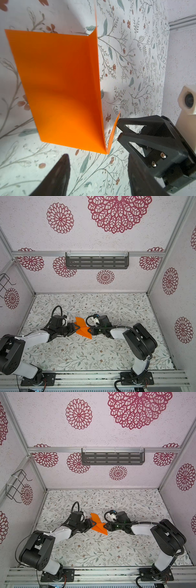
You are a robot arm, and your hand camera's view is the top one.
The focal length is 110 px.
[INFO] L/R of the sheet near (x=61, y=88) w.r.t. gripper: left
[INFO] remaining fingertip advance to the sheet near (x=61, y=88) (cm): 4.7
